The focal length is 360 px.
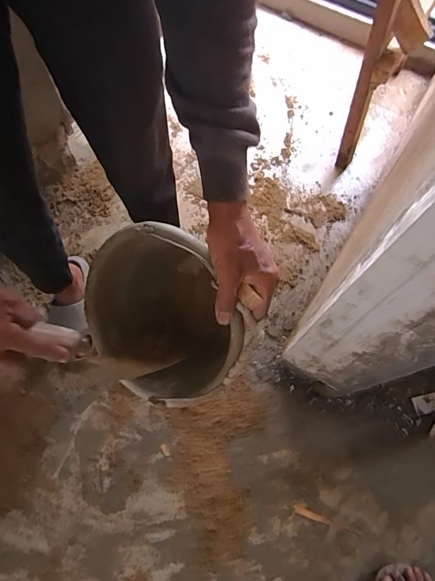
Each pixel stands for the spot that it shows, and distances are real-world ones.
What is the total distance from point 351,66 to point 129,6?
1.182 metres

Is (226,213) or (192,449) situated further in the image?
(192,449)

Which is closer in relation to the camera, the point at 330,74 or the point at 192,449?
the point at 192,449

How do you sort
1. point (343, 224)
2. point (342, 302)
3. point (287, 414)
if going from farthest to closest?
point (343, 224)
point (287, 414)
point (342, 302)

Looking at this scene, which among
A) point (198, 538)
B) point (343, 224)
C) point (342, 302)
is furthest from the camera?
point (343, 224)

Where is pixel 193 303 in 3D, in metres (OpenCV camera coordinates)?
(-0.042, 0.023, 0.624)

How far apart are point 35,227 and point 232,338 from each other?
1.216 ft

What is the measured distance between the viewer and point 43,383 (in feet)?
2.778

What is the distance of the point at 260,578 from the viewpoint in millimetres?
717

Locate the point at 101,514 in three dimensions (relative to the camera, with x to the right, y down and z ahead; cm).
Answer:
(-24.6, 47.5, 75.4)

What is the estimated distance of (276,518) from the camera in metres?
0.757

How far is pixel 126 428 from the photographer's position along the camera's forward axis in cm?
81.5

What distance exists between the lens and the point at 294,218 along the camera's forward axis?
3.436 feet

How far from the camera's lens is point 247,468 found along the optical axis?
2.591ft

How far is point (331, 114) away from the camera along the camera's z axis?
119.5 centimetres

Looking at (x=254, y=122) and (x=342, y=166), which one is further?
(x=342, y=166)

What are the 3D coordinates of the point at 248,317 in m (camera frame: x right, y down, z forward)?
(0.035, 0.030, 0.401)

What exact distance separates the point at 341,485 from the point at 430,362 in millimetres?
460

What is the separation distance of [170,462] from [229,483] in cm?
13.8

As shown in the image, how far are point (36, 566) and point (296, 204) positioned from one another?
1.061 m

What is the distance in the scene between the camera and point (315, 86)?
1249 mm

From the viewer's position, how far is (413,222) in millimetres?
300

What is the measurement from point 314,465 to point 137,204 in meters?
0.673
